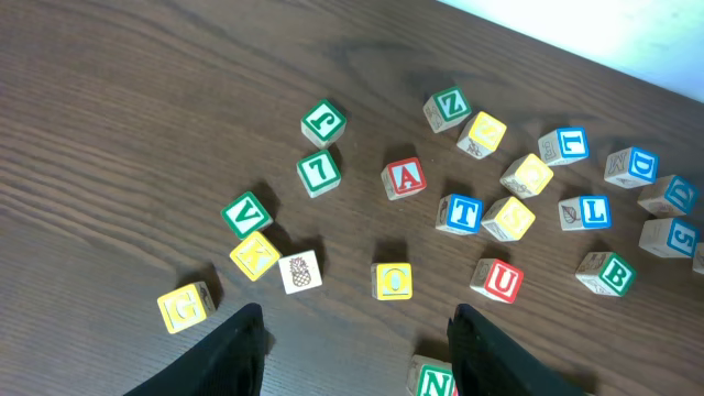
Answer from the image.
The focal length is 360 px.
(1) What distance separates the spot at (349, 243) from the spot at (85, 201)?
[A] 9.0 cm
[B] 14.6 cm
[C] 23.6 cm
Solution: C
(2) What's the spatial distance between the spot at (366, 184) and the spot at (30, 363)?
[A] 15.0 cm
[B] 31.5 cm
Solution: B
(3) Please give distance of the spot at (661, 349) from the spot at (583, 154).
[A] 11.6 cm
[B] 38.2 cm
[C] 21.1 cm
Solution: C
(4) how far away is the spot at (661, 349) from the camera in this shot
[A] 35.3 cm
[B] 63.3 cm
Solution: A
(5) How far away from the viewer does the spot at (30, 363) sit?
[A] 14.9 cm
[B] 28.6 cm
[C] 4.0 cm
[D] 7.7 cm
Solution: B
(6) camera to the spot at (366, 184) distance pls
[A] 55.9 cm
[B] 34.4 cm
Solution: B
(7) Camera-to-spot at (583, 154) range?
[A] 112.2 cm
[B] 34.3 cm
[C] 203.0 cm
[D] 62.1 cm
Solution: B
